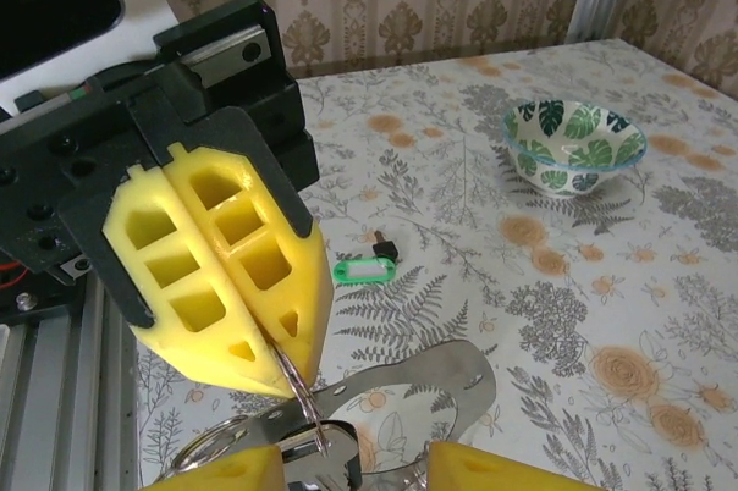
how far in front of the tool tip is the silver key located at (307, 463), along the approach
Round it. approximately 0.03 metres
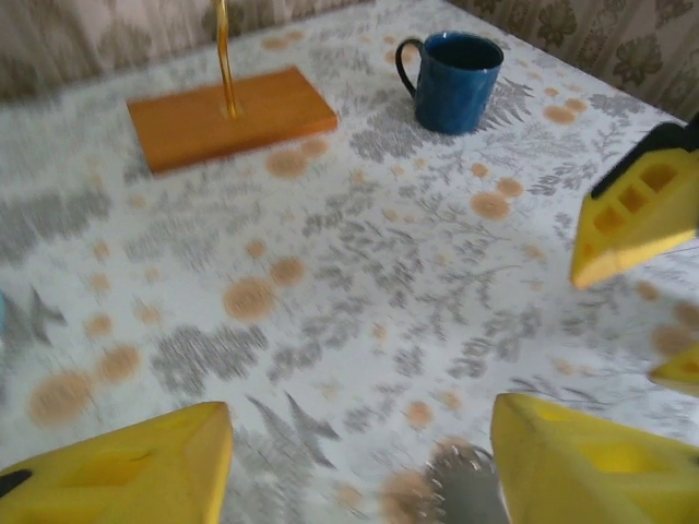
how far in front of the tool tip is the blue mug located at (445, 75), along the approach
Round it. approximately 0.42 metres
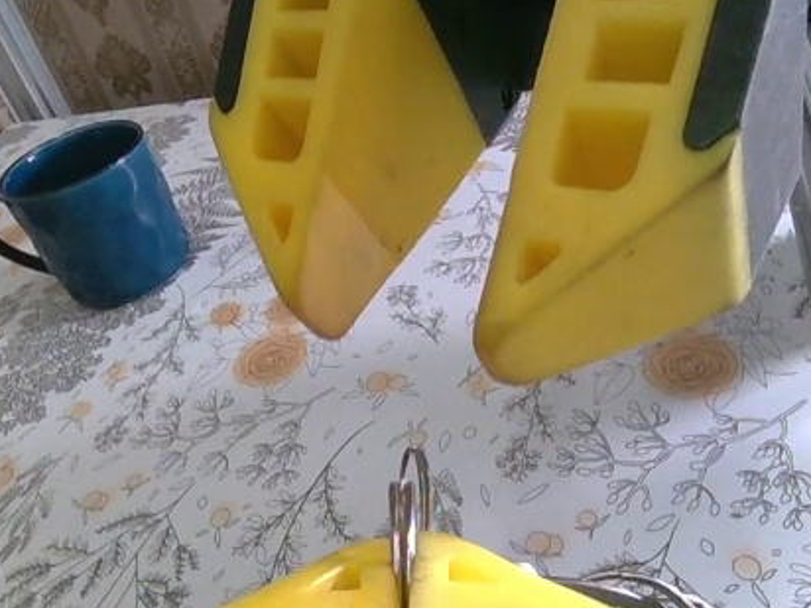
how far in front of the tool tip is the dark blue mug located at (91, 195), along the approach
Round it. approximately 0.33 metres
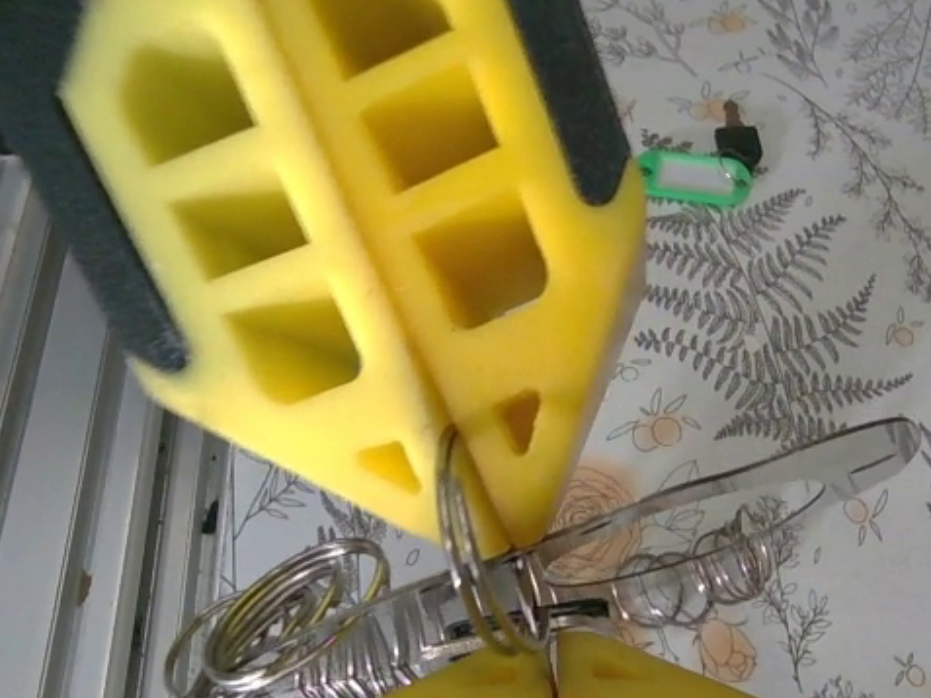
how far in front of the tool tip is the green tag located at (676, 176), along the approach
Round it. approximately 0.24 metres
